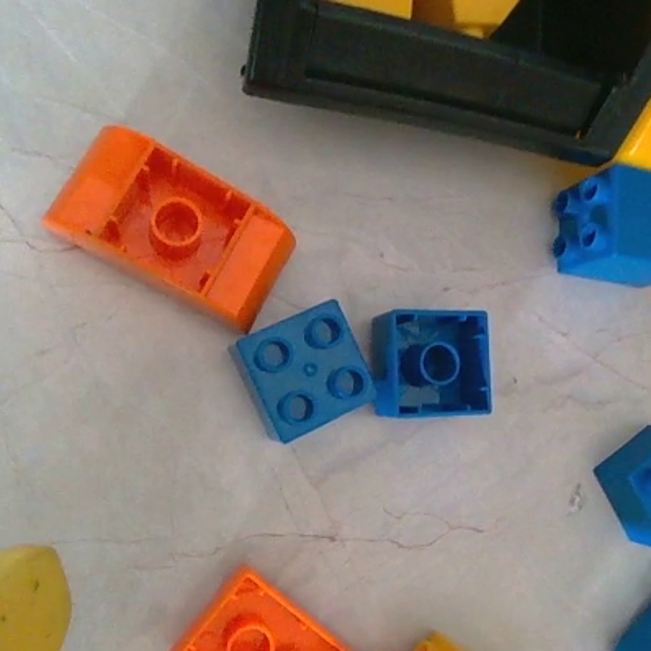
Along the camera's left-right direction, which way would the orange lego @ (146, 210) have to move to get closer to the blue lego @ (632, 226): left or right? right
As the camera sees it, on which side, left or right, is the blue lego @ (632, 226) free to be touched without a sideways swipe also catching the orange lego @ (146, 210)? right
